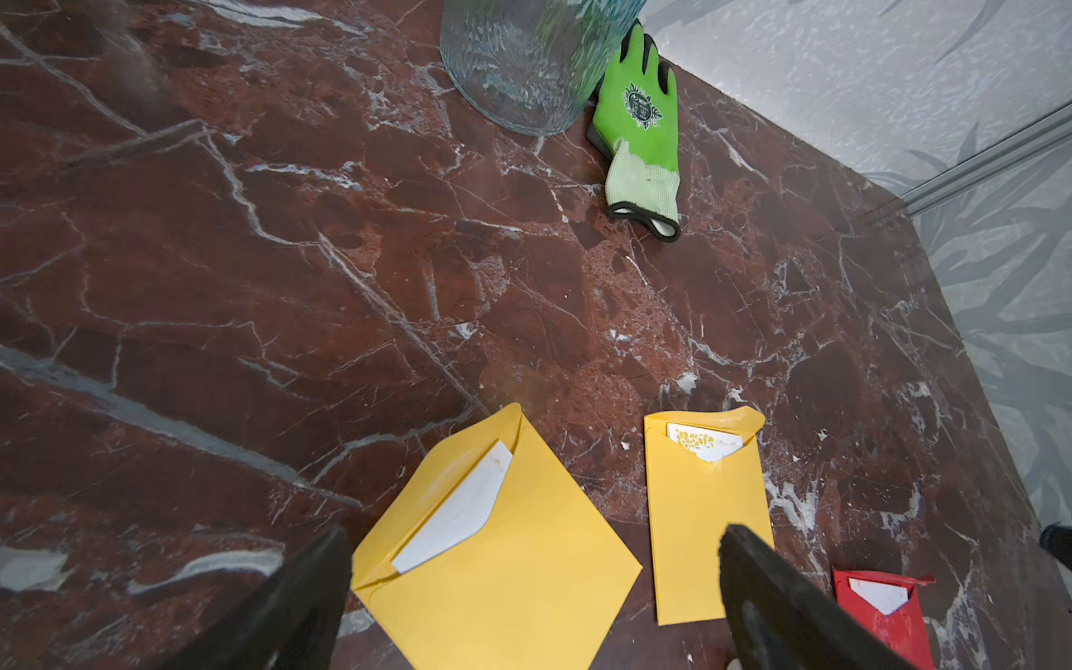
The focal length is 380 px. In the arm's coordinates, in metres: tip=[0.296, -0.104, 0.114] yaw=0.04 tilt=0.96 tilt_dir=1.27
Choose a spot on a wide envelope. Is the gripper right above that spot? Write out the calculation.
Wide envelope: pixel (515, 601)
Where the gripper would land: (442, 529)
Offset right in the image: about 0.040 m
Offset up in the image: about -0.031 m
Image right, in the arm's axes = (cos(yaw), sin(yaw)) = (cos(0.04), sin(0.04)) = (0.999, 0.040)
Image up, in the arm's axes = (-sin(yaw), cos(yaw)) = (-0.040, 0.999)
Move = offset right * image right + offset up * image up = 0.040 * (0.999, 0.040) + (-0.031) * (-0.040, 0.999) = (0.041, -0.029) m
Target = tip + move = (0.296, -0.104) + (0.041, -0.029) = (0.337, -0.133) m
Length of the move = sqrt(0.041^2 + (-0.029)^2) = 0.050 m
Lined up (within 0.02 m)? 0.050 >= 0.02, so no
